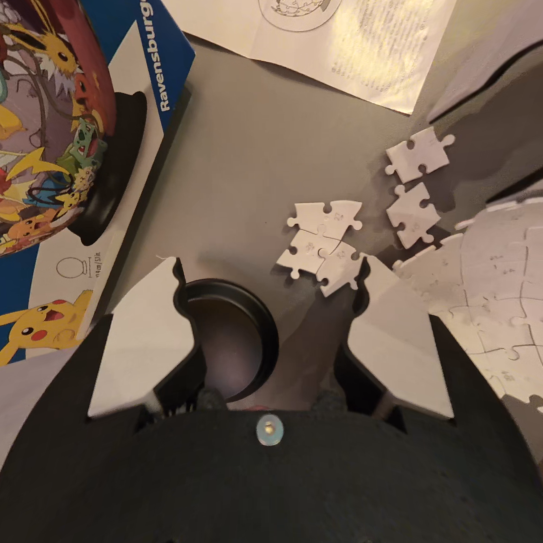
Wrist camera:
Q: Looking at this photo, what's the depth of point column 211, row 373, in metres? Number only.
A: 0.151
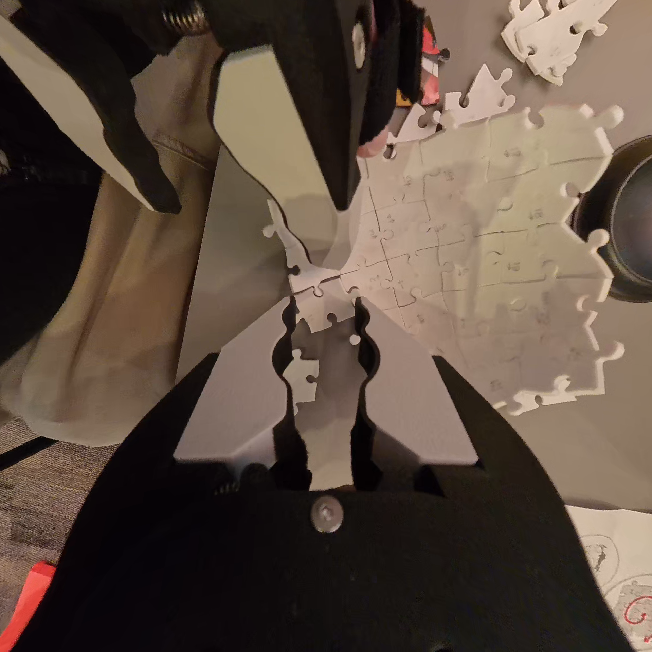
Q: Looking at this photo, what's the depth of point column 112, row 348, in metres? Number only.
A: 0.198
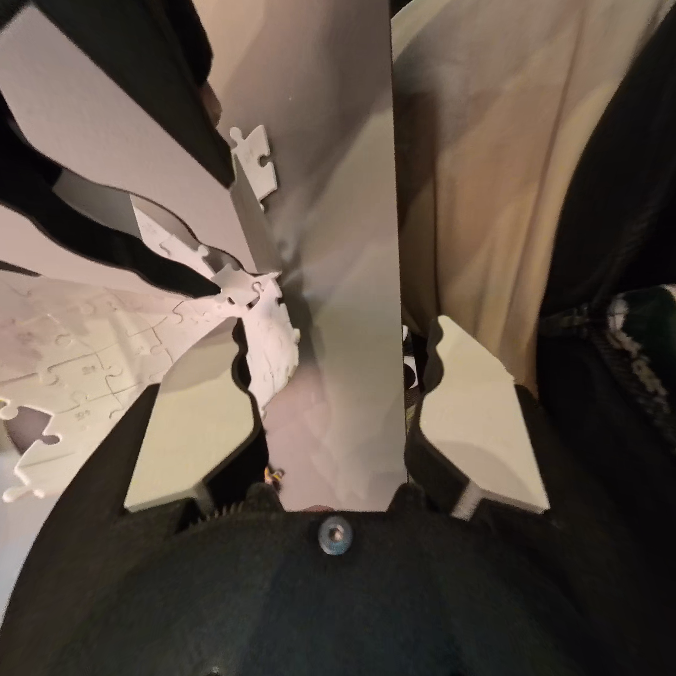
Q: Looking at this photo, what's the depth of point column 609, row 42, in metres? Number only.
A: 0.119
